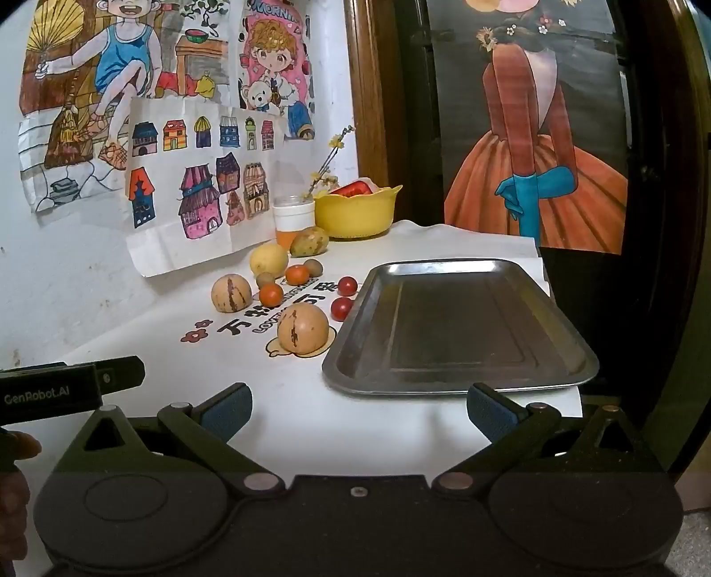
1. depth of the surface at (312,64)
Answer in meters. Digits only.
0.648
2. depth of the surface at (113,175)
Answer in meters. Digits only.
0.314
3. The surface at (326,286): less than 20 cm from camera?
no
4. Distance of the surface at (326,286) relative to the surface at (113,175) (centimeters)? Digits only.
33.3
